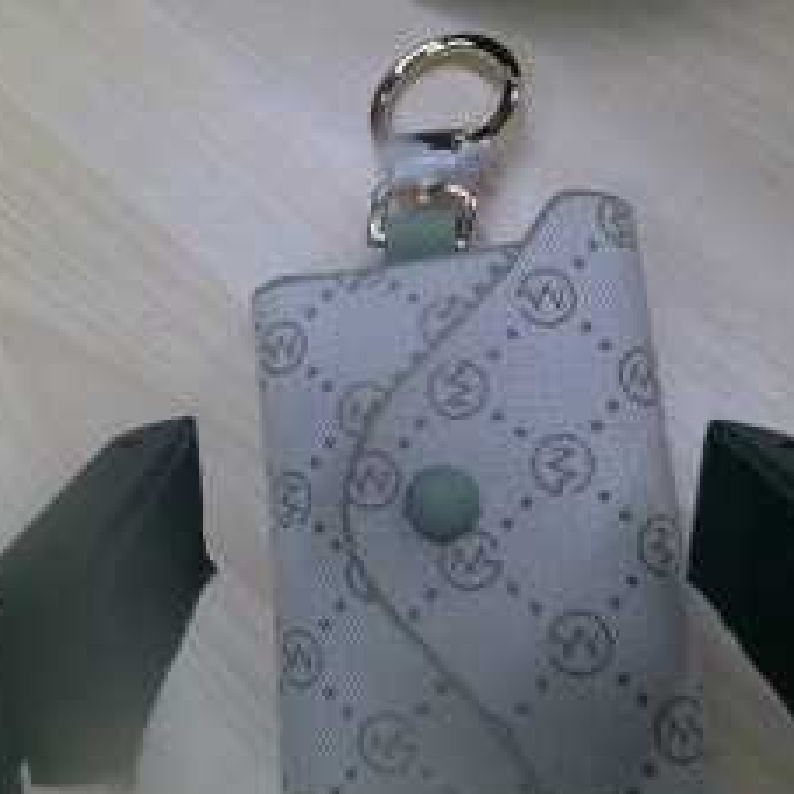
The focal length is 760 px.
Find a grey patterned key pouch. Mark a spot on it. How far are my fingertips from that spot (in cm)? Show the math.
Where the fingertips would meet: at (440, 463), depth ≈ 11.2 cm
Grey patterned key pouch: at (491, 701), depth ≈ 10.2 cm
Forward = object depth - fingertip depth = 10.2 - 11.2 = -1.0 cm
Right of the fingertips ≈ 0.6 cm
Down from the fingertips ≈ 3.1 cm
Total distance = √(forward² + right² + down²) = √((-1.0)² + 0.6² + 3.1²) = 3.3 cm
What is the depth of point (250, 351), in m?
0.147
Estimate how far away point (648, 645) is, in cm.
10.4
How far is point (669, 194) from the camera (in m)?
0.135
